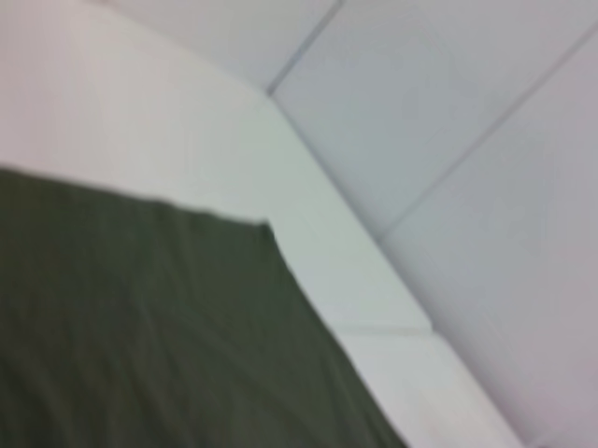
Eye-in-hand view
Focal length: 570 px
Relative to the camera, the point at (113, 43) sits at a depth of 0.75 m.
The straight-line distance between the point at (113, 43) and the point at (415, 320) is 0.56 m.
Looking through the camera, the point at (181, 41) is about 0.95 m away.
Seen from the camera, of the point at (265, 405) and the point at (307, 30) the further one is the point at (307, 30).
